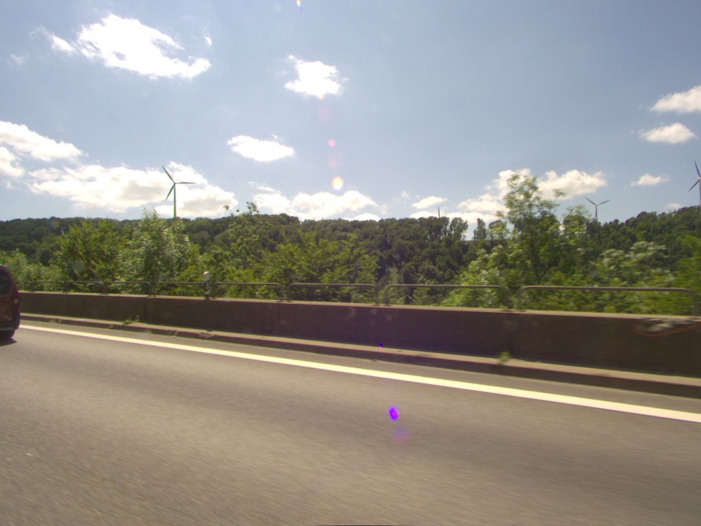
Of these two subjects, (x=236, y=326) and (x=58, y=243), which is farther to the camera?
(x=58, y=243)

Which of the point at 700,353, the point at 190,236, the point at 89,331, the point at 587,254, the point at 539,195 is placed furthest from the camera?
the point at 190,236

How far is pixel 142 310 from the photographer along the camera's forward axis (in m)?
12.3

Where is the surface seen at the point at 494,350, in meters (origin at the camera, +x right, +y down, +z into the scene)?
(2.35, 1.37, 6.93)

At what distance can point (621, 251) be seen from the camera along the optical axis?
17197mm

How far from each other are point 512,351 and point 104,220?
28101mm

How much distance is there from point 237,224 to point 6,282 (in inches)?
844

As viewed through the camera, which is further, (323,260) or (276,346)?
(323,260)

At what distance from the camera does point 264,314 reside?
32.3 feet

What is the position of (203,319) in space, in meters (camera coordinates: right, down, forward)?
(-3.72, 1.37, 10.93)

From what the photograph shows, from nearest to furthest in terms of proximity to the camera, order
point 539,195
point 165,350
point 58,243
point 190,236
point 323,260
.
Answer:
1. point 165,350
2. point 323,260
3. point 539,195
4. point 190,236
5. point 58,243

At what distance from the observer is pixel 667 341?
5.69 m

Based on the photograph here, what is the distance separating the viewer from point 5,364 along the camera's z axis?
7465mm

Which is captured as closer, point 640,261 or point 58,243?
point 640,261

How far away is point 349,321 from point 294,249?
367 inches

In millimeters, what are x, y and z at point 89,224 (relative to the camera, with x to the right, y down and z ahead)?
(-16259, -2298, 27219)

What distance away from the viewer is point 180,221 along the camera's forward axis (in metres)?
23.3

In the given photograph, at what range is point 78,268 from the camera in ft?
85.8

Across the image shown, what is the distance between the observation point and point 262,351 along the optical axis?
328 inches

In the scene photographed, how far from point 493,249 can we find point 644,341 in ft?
48.5

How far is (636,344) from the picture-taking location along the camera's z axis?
5.88m

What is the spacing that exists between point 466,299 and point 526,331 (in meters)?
9.28

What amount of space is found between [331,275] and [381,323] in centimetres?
805
